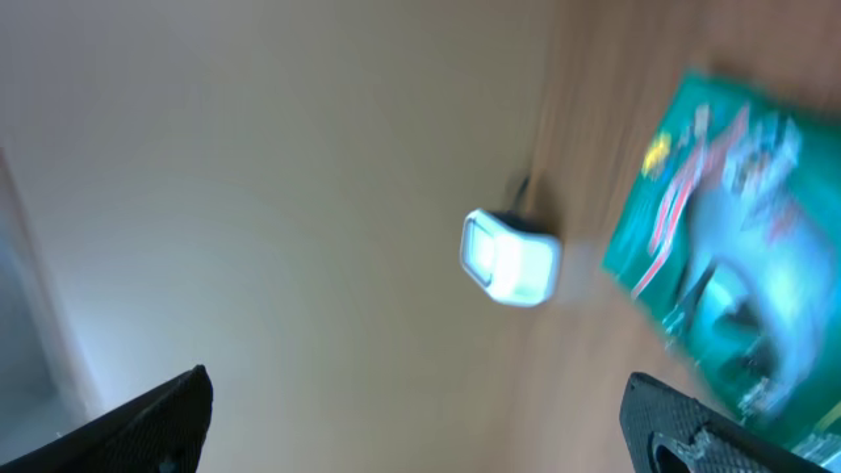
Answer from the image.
To bring the bag @ column 729, row 309 to the scanner, should the robot move it toward the left or the right side of the image?
A) right
B) left
B)
Seen from the camera, does the scanner appear closer or farther than the bag @ column 729, row 309?
A) closer
B) farther
B)
